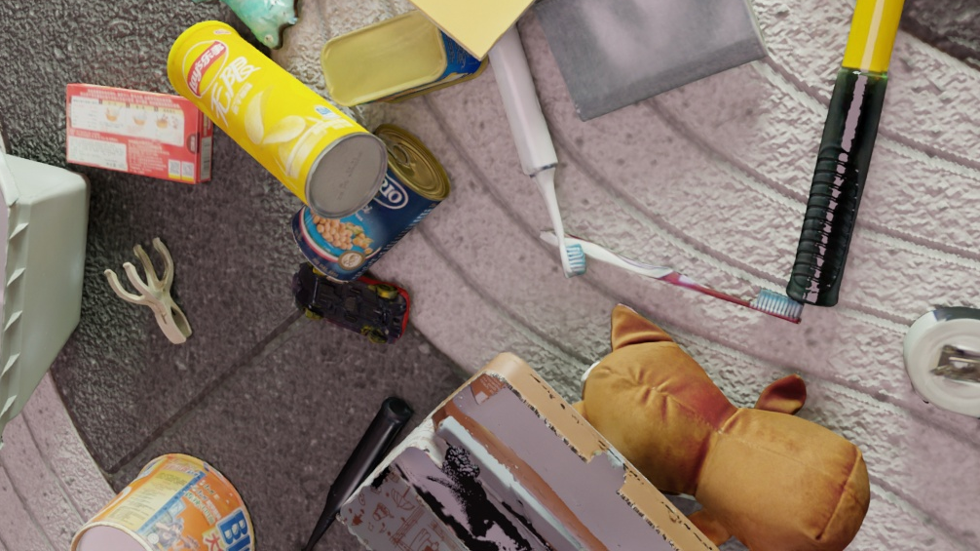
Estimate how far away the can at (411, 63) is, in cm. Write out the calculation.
Edges: (326, 89), (464, 49)
Physical size across the view ≈ 10.6 cm
Size in pixels = √((464 − 326)² + (89 − 49)²) = 144 px
Focal length ≈ 890 px
Distance = focal length × physical size ÷ size in pixels = 890 × 10.6 ÷ 144 = 65.5 cm
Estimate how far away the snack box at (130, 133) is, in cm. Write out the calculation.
Edges: (66, 124), (213, 143)
Physical size across the view ≈ 13.6 cm
Size in pixels = √((213 − 66)² + (143 − 124)²) = 148 px
Distance = focal length × physical size ÷ size in pixels = 890 × 13.6 ÷ 148 = 81.8 cm
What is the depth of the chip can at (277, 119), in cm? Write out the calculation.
Edges: (171, 45), (373, 198)
Physical size across the view ≈ 19.4 cm
Size in pixels = √((373 − 171)² + (198 − 45)²) = 253 px
Distance = focal length × physical size ÷ size in pixels = 890 × 19.4 ÷ 253 = 68.2 cm
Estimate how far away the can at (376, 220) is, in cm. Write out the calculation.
Edges: (308, 262), (428, 149)
Physical size across the view ≈ 13.0 cm
Size in pixels = √((428 − 308)² + (262 − 149)²) = 165 px
Distance = focal length × physical size ÷ size in pixels = 890 × 13.0 ÷ 165 = 70.1 cm
